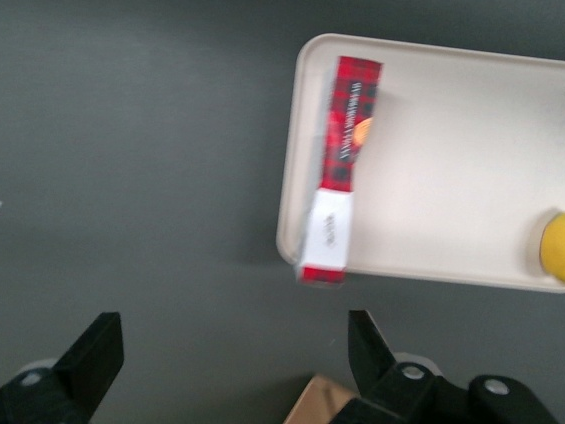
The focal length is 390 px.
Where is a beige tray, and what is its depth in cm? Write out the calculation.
Pixel: (458, 175)
Edges: (424, 278), (447, 48)
Size in pixels = sqrt((447 - 424)^2 + (278 - 48)^2) = 231 px
Actual size ≈ 27.1 cm
Distance = focal length * actual size / size in pixels = 390 * 27.1 / 231 = 45.8 cm
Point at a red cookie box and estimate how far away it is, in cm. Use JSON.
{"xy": [342, 169], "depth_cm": 35.7}
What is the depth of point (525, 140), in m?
0.453
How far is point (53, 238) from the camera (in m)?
0.465
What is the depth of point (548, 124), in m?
0.451
